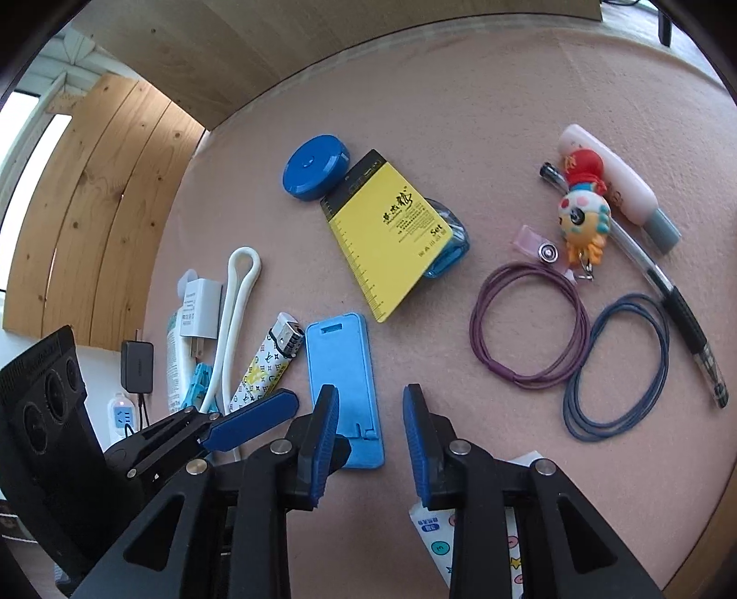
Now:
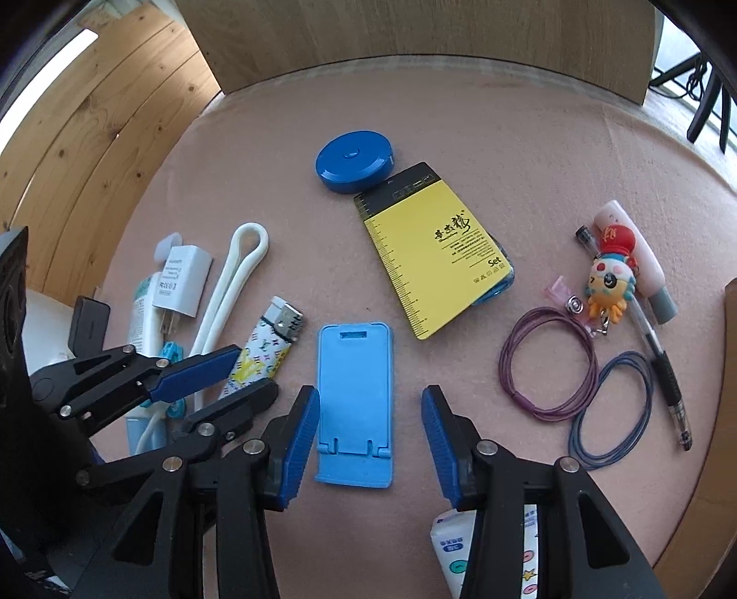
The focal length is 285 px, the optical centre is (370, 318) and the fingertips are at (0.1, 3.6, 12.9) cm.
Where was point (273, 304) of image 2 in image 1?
[278, 322]
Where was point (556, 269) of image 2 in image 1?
[522, 219]
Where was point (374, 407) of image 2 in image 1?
[357, 392]
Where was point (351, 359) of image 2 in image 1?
[333, 351]
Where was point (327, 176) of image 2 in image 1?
[293, 189]
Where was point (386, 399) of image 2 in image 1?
[367, 384]
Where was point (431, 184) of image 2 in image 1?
[379, 169]
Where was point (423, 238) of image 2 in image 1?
[374, 224]
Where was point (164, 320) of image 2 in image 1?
[192, 346]
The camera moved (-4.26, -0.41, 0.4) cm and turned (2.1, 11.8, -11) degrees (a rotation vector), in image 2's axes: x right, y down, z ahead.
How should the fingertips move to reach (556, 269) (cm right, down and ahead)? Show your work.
In image 1: (522, 219)
Lens distortion: too large to triangulate
Estimated depth ~ 12.2 cm
Right of the camera ~ 9.5 cm
Down from the camera ~ -2.5 cm
From the fingertips = (right, down, depth) - fingertips = (9.5, -2.5, 12.2) - (0.1, 3.6, 12.9) = (9.4, -6.1, -0.7) cm
Would closing now pinch that exact spot? no
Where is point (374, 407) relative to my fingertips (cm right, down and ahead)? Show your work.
In image 1: (357, 392)
Lens distortion: small
Without the rotation = (357, 392) rotated by (-2.1, -11.8, 11) degrees = (281, 396)
Parallax in x = 281 - 374 = -93 px
Pixels from centre = 281 - 370 = -89 px
Depth = (focal length * move right - pixels from centre * move ahead) / parallax = (285 * (-4.26) - (-89) * 0.4) / (-93) = (-1214.1 - (-35.6)) / (-93) = -1178.5 / (-93) = 12.7 cm
Right of the camera ~ 0.2 cm
Down from the camera ~ 4.1 cm
From the fingertips = (right, down, depth) - fingertips = (0.2, 4.1, 12.7) - (0.1, 3.6, 12.9) = (0.1, 0.5, -0.2) cm
Would closing now pinch that exact spot? yes
